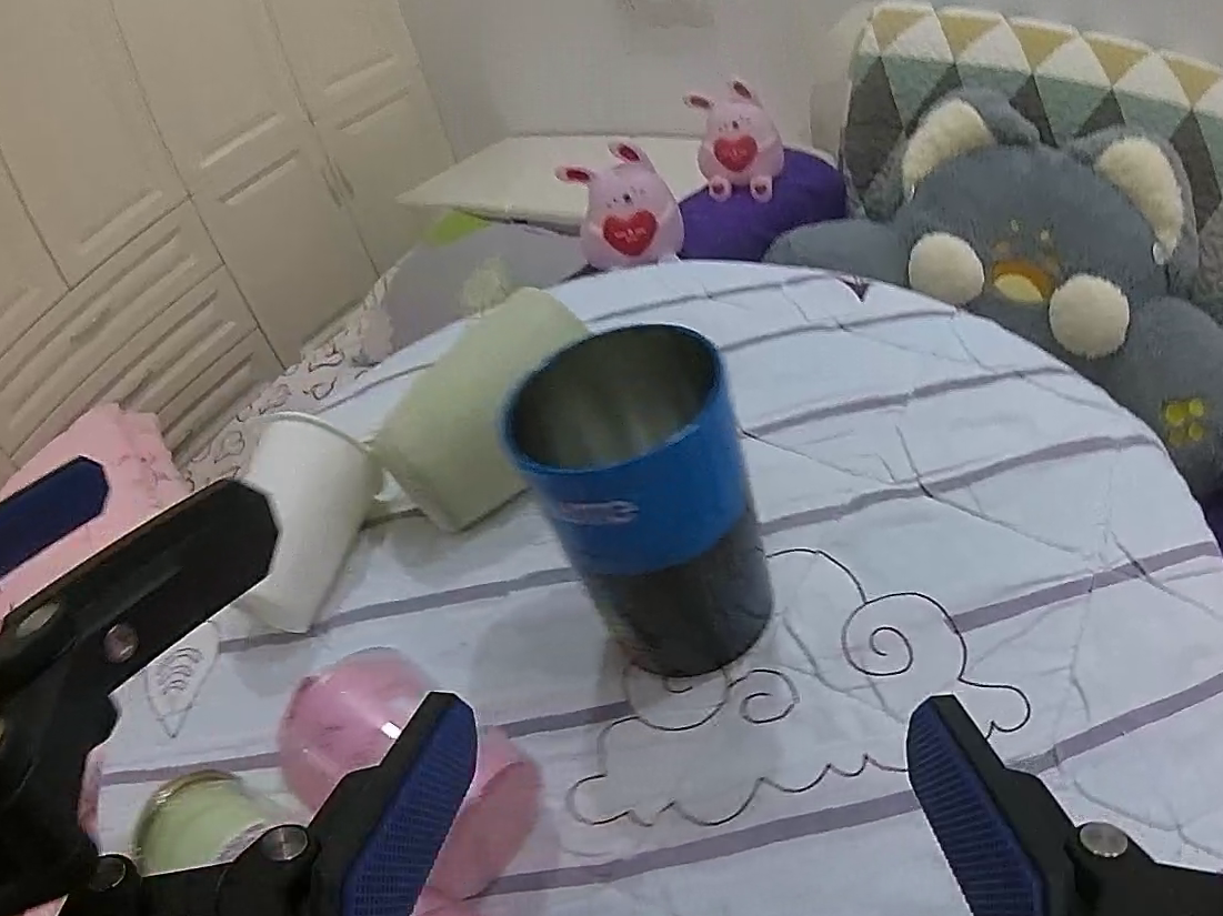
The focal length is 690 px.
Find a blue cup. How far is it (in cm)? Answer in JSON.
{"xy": [623, 431], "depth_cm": 22.2}
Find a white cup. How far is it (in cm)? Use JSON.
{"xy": [321, 481], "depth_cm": 28.3}
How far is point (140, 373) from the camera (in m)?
1.329
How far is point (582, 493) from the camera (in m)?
0.174
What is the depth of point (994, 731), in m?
0.209
